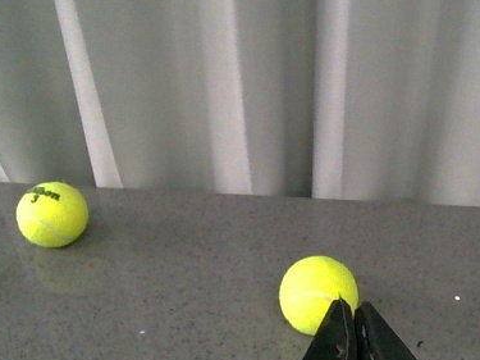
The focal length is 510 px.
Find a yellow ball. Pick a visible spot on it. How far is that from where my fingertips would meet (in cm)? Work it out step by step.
Where the fingertips would meet: pixel (338, 315), depth: about 10.0 cm
Yellow ball: pixel (51, 213), depth: about 51.0 cm
Ahead = object depth - fingertip depth = 51.0 - 10.0 = 41.0 cm
Right of the fingertips: about -25.6 cm
Down from the fingertips: about -1.0 cm
Straight-line distance = sqrt(ahead^2 + right^2 + down^2) = sqrt(41.0^2 + (-25.6)^2 + (-1.0)^2) = 48.3 cm
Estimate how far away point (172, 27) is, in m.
0.548
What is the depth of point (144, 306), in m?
0.470
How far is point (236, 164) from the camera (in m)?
0.620
